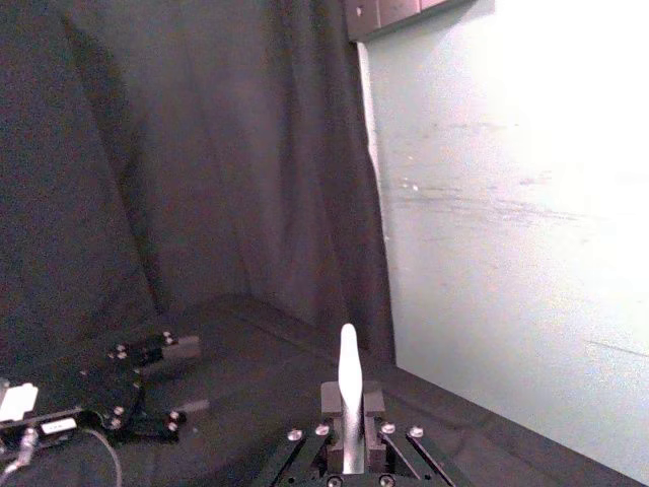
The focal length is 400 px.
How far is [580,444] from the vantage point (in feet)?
2.20

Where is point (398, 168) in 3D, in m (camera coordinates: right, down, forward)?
(0.149, -0.151, 0.802)

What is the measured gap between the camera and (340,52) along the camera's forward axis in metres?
0.75

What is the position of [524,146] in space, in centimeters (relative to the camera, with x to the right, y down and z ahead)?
(30.3, -14.7, 59.8)

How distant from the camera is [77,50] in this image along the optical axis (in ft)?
2.01

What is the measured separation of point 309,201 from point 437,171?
10.09 inches

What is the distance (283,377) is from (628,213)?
503 mm

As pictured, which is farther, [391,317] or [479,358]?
[391,317]

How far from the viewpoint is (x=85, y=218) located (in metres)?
0.66

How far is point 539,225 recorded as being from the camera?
61.6 centimetres

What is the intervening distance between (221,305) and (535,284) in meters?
0.54

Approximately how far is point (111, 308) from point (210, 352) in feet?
0.78

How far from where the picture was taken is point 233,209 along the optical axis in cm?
78.9

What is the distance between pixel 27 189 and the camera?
612 millimetres

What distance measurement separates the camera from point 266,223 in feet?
2.62

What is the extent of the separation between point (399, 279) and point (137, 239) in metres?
0.54

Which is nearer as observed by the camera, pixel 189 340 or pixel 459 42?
pixel 189 340

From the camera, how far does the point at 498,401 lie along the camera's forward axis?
0.78 metres

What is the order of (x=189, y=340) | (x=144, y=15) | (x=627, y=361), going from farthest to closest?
(x=144, y=15) > (x=627, y=361) > (x=189, y=340)

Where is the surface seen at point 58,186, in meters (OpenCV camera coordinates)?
(-0.424, -0.093, 0.631)

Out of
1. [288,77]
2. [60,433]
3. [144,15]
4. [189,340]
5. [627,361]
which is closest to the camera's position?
[60,433]

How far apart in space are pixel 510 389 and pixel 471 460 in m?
0.44
